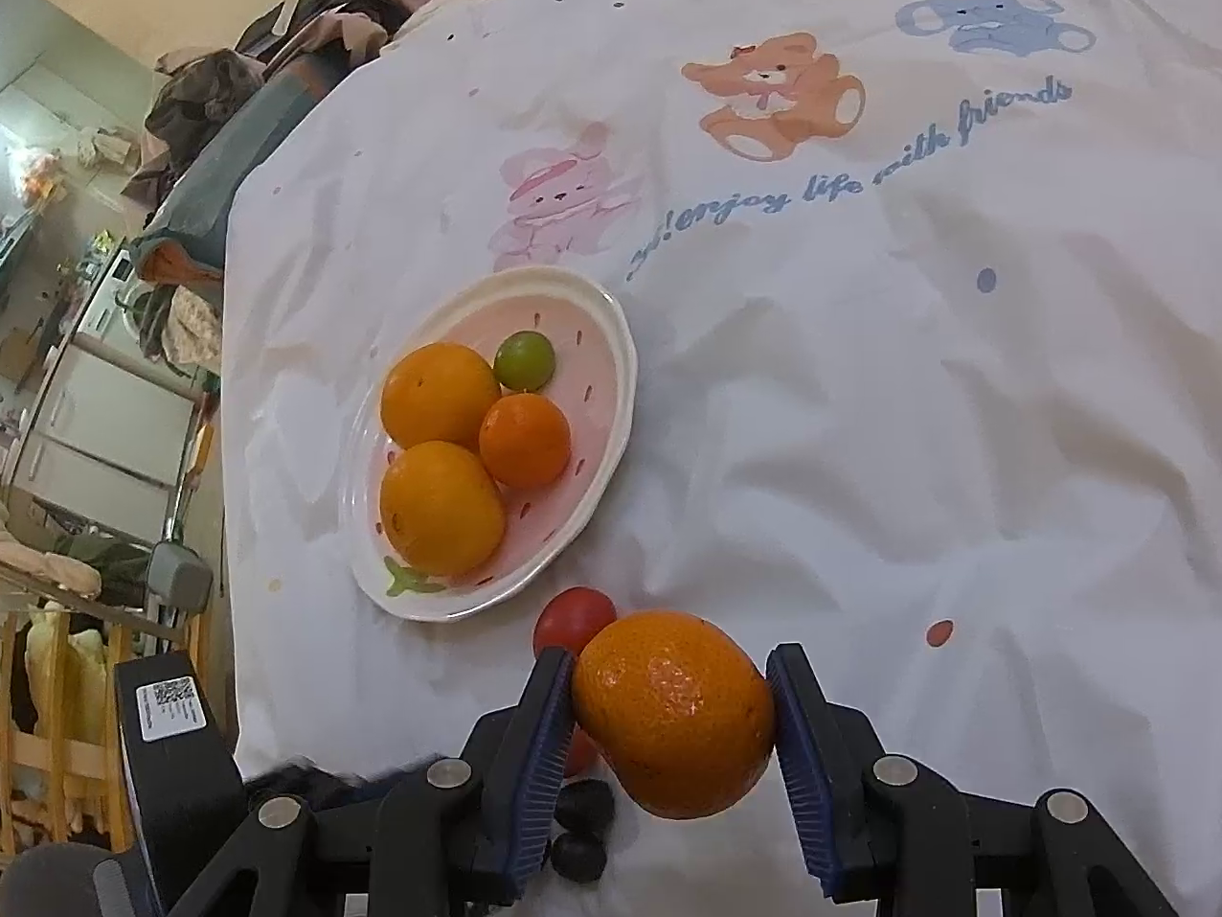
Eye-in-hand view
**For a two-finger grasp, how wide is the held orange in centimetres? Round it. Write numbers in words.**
Three centimetres.

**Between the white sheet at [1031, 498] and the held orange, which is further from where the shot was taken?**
The white sheet.

